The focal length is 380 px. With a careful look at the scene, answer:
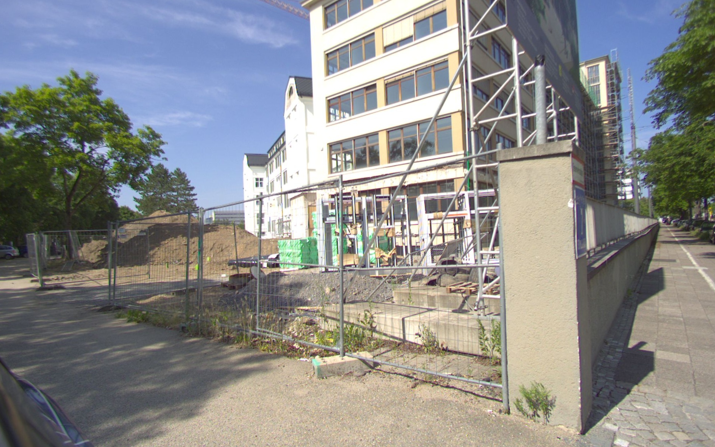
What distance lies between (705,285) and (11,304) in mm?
16941

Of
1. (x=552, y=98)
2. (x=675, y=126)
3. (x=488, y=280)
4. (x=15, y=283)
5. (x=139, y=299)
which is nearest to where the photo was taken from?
(x=552, y=98)

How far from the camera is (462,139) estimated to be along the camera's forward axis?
80.1 feet

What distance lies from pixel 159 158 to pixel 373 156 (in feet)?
61.6

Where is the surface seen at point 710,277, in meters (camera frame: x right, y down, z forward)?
(8.78, 1.31, 9.57)

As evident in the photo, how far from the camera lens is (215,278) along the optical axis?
50.2 feet

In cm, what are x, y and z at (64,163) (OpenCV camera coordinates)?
(-1629, -321, 2083)

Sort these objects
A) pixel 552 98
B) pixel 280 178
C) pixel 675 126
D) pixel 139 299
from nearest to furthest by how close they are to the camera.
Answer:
pixel 552 98
pixel 139 299
pixel 675 126
pixel 280 178

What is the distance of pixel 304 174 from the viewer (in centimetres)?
4361

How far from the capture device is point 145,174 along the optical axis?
22639mm

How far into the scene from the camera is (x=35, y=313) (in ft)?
28.5

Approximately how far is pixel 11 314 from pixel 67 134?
16533 millimetres

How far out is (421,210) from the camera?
11.1 m

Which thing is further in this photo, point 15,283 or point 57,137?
point 57,137

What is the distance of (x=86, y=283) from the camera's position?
14495mm

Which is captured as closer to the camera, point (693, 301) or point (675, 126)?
point (693, 301)

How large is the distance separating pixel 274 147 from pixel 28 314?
70359 millimetres

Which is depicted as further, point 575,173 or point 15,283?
point 15,283

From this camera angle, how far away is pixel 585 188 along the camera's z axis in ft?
8.32

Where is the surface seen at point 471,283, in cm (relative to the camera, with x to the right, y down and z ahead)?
(200, 103, 668)

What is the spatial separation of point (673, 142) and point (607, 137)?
52131mm

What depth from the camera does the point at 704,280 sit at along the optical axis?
30.3 feet

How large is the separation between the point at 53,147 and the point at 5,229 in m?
27.2
